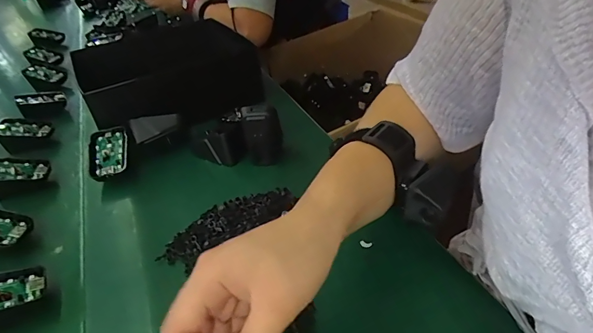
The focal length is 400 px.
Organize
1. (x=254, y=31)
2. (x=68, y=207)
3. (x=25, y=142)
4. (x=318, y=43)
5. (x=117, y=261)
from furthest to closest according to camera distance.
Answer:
(x=318, y=43) → (x=254, y=31) → (x=25, y=142) → (x=68, y=207) → (x=117, y=261)

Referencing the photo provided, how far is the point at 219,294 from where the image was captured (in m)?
0.217

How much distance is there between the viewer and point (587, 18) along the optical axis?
16.0 centimetres

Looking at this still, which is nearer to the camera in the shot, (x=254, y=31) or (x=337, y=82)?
(x=254, y=31)

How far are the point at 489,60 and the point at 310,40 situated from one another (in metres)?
0.796

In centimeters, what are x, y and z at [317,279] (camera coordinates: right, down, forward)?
(1.2, 6.5, 22.8)

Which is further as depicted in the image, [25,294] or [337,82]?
[337,82]

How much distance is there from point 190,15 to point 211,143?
474mm

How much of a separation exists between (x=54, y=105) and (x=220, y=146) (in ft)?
1.040

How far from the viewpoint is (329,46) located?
1020mm

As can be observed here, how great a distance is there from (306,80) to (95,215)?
68.7 cm

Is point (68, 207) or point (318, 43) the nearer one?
point (68, 207)

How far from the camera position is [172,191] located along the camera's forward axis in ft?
1.447

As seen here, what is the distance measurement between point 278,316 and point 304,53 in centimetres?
84.7

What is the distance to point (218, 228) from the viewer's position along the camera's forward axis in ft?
1.220

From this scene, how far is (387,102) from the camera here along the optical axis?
1.149ft

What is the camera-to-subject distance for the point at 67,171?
1.645ft

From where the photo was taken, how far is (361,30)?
3.458 feet

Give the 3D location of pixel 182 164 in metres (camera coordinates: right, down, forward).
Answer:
(-0.135, -0.003, 0.470)

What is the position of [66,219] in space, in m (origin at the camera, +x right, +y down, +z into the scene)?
(-0.253, 0.058, 0.437)

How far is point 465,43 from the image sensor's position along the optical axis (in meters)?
0.264

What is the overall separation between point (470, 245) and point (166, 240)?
0.271 m

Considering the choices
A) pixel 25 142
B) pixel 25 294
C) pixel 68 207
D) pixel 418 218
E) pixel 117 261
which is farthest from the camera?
pixel 25 142
